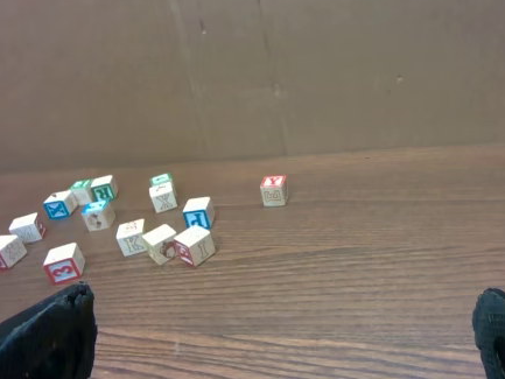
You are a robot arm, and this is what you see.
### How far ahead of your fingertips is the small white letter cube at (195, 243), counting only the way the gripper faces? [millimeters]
266

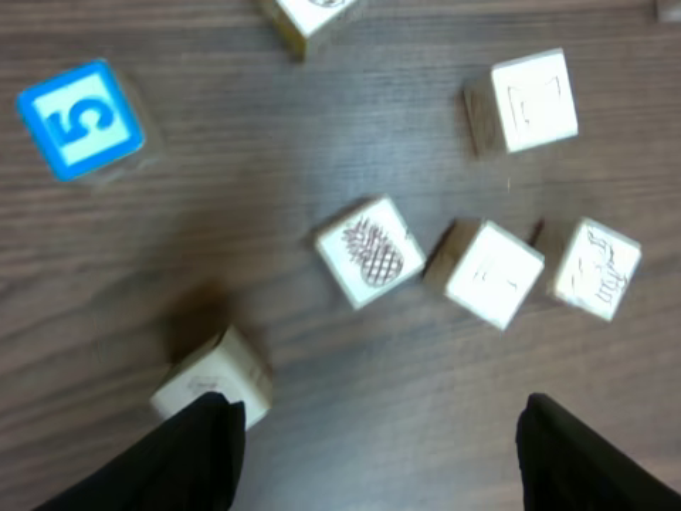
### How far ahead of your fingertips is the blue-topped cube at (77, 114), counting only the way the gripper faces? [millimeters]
80

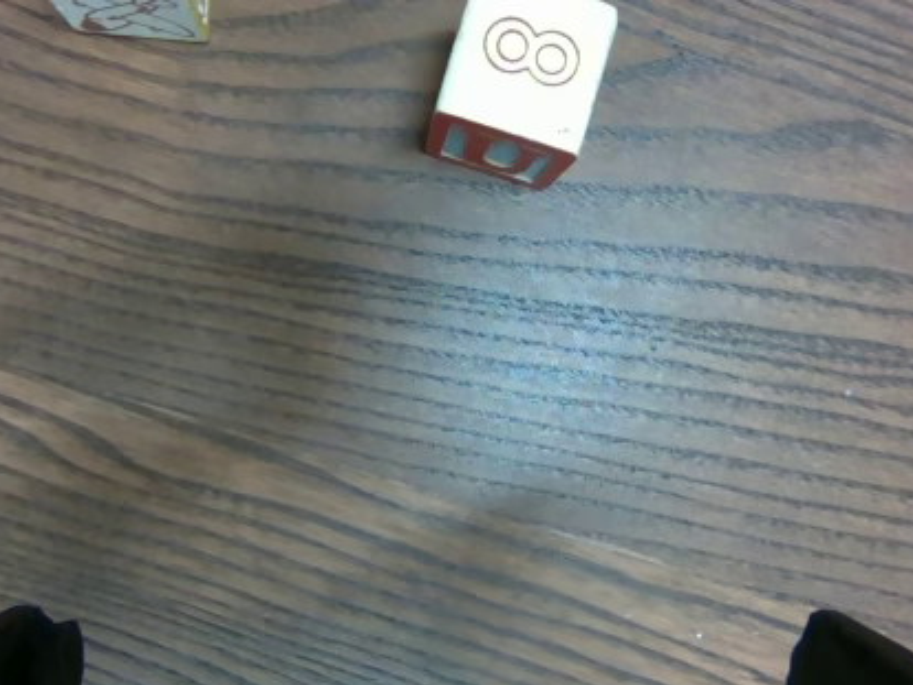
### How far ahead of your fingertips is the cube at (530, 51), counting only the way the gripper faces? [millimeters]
84

